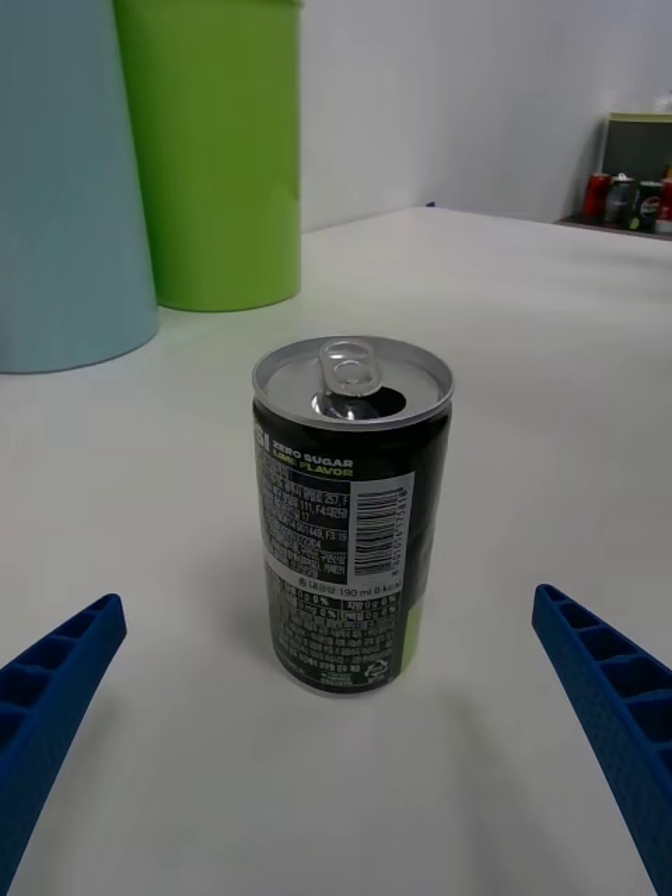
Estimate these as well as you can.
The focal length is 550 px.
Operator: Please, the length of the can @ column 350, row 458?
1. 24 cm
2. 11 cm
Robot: 2. 11 cm
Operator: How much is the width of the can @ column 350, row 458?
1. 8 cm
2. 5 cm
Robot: 2. 5 cm
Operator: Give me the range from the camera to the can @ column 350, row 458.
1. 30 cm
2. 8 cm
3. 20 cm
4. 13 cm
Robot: 4. 13 cm
